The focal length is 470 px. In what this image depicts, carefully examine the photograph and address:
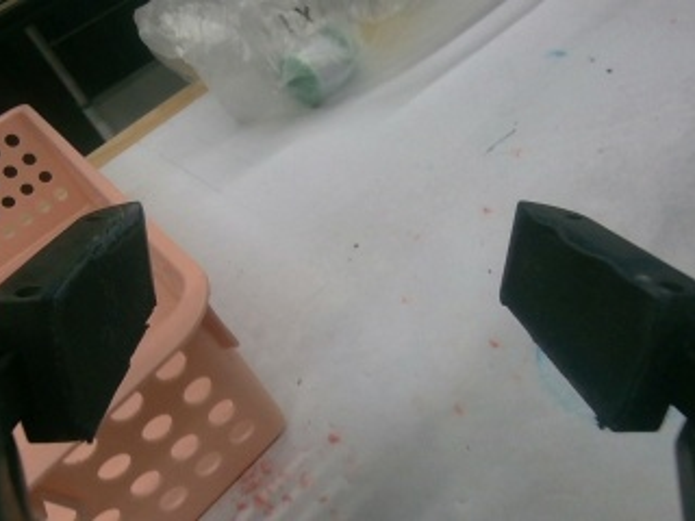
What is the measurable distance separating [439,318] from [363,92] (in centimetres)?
20.5

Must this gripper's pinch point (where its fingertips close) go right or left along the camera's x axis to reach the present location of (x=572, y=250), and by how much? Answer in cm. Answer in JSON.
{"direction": "right", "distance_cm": 4.5}

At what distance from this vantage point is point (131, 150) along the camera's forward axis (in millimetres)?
397

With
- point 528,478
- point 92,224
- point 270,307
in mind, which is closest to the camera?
point 92,224

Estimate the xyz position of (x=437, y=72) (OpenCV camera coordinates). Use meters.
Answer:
(0.060, -0.127, 0.326)

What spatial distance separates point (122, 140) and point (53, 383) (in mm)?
464

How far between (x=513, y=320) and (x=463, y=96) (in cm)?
16.7

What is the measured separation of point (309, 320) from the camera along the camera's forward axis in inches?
8.36

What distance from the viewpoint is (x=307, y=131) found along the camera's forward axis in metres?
0.325

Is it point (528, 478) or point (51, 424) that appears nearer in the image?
point (51, 424)

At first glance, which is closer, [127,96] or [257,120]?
[257,120]

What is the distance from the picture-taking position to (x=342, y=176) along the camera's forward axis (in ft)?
0.913

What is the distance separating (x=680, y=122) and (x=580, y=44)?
0.097 m

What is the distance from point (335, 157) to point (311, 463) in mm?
186

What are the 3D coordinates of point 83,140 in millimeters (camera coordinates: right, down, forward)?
(-885, -405, 1502)

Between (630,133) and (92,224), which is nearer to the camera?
(92,224)

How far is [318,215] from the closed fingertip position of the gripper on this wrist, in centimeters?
15.4

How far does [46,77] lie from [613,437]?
1.668m

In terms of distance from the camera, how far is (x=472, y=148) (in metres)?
0.261

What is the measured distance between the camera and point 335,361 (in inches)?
7.63

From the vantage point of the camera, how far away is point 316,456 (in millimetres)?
169

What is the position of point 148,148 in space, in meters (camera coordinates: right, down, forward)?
(-0.170, -0.095, 0.388)

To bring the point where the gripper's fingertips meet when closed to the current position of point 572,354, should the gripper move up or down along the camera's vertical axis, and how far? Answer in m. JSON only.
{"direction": "down", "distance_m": 0.021}

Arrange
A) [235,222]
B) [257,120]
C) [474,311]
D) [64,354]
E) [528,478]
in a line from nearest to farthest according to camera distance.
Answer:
[64,354], [528,478], [474,311], [235,222], [257,120]

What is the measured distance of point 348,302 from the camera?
0.697ft

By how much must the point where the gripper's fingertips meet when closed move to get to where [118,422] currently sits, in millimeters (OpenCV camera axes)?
(-55, 47, 10)

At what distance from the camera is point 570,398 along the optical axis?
6.31 inches
